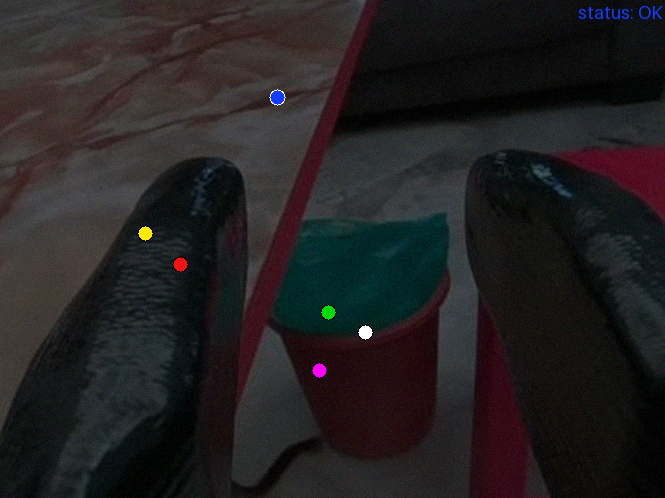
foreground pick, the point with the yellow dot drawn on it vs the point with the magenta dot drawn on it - The point with the yellow dot drawn on it.
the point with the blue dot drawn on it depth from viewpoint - 40.3 cm.
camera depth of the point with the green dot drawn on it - 89.9 cm.
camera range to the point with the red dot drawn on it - 6.5 cm.
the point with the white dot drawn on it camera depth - 89.7 cm.
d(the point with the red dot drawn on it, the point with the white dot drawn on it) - 83.9 cm.
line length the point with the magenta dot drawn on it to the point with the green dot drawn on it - 9.2 cm.
